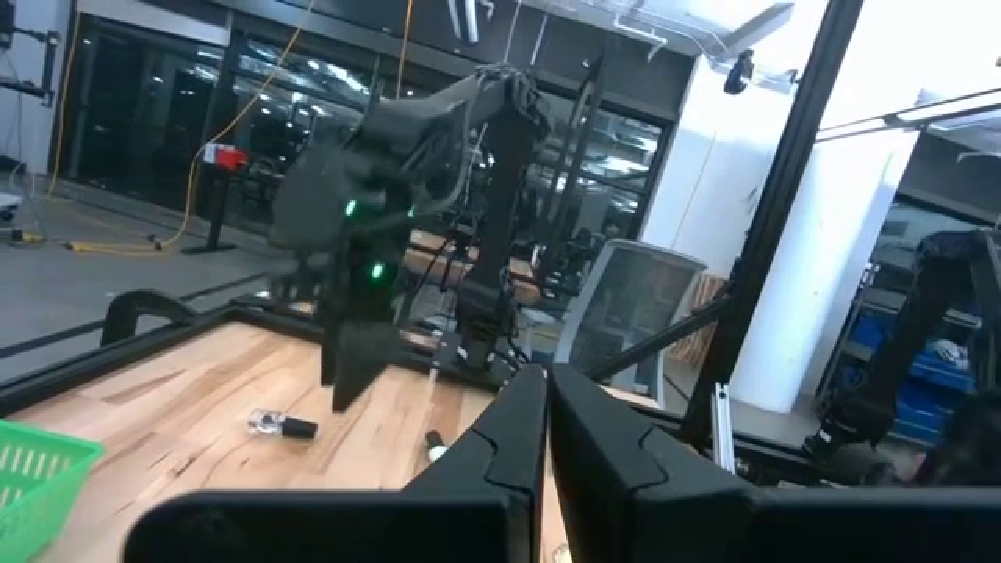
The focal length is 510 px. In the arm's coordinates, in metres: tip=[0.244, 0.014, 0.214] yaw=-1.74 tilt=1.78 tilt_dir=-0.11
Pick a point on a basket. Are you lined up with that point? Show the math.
Basket: pixel (47, 460)
Going straight down, the gripper lands: below the image
Error right in the image ≈ -0.258 m
Error up in the image ≈ 0.199 m
Image right, in the arm's axes = (cos(yaw), sin(yaw)) = (cos(-1.74), sin(-1.74)) = (-0.168, -0.986)
Image up, in the arm's axes = (-sin(yaw), cos(yaw)) = (0.986, -0.168)
Move = error right * image right + error up * image up = -0.258 * (-0.168, -0.986) + 0.199 * (0.986, -0.168) = (0.240, 0.221) m
Goal = tip + move = (0.244, 0.014) + (0.240, 0.221) = (0.484, 0.235) m
Length of the move = sqrt(0.240^2 + 0.221^2) = 0.326 m
Lined up (within 0.02 m)? 0.326 >= 0.02, so no
